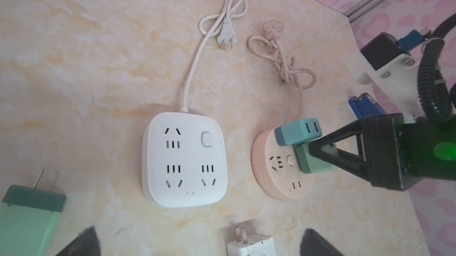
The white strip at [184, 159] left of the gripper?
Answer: yes
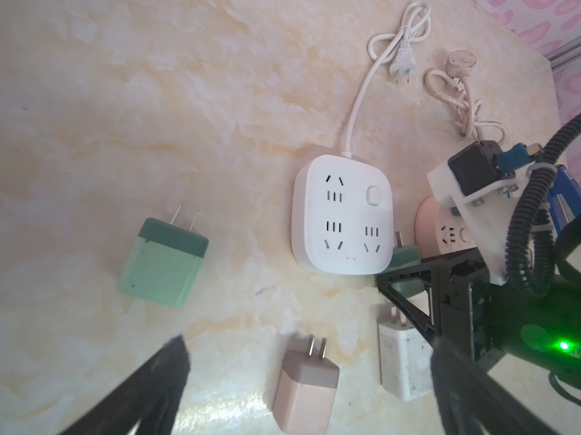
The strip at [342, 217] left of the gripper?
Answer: no
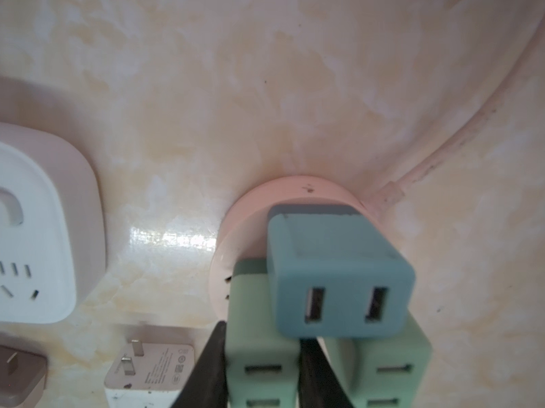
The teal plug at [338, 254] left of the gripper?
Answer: no
